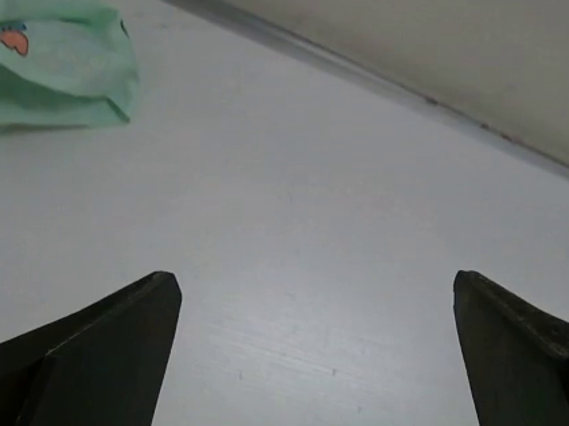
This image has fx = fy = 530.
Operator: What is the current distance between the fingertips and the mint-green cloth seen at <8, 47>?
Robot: 369 mm
